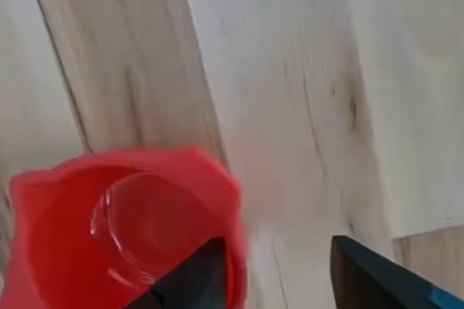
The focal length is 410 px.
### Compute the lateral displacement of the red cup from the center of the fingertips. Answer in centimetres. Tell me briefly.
Just about 5.1 cm left.

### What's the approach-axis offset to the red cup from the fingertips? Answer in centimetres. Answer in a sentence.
I'd say 2.2 cm.

